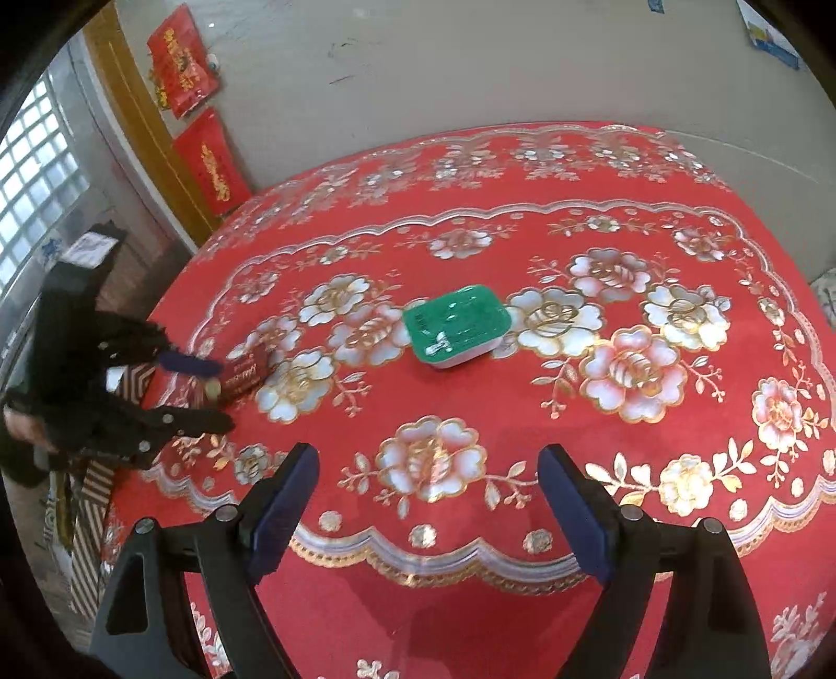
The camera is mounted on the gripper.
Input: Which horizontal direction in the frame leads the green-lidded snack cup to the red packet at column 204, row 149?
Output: left
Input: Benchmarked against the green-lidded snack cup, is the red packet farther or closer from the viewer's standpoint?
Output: farther
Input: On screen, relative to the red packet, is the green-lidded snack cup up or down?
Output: down
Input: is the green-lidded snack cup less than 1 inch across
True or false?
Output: false
